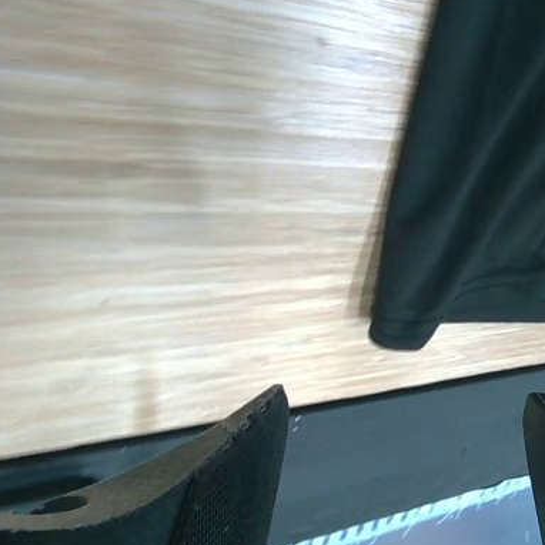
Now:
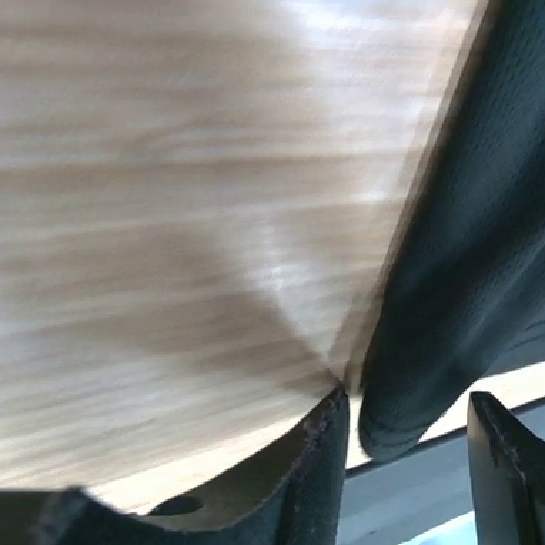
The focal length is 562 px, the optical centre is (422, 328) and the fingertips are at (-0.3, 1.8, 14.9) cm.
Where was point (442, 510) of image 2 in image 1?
[422, 484]
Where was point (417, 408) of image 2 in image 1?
[404, 305]
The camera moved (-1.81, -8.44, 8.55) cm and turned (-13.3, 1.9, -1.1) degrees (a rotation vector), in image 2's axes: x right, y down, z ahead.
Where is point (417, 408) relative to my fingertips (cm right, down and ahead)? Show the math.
Same point in image 1: (404, 305)
Lens distortion: small
Without the rotation = (404, 305) rotated by (13.3, -1.9, 1.1) degrees = (386, 170)
Disparity in y = 170 − 408 = -238 px
Pixels from centre = 170 − 328 = -158 px
Depth = (focal length × move down − pixels from centre × move ahead) ÷ disparity = (562 × (-8.44) − (-158) × 8.55) ÷ (-238) = (-4743.28 − (-1350.9)) ÷ (-238) = -3392.38 ÷ (-238) = 14.3 cm
Right of the camera = (x − centre x) × depth ÷ focal length = (417 − 422) × 14.3 ÷ 562 = -0.1 cm
Down from the camera = (y − centre y) × depth ÷ focal length = (408 − 328) × 14.3 ÷ 562 = 2.0 cm
Offset = (right, down, depth) − fingertips = (-0.1, 2.0, 14.3) − (-0.3, 1.8, 14.9) = (0.2, 0.2, -0.6) cm
Between the fingers? yes
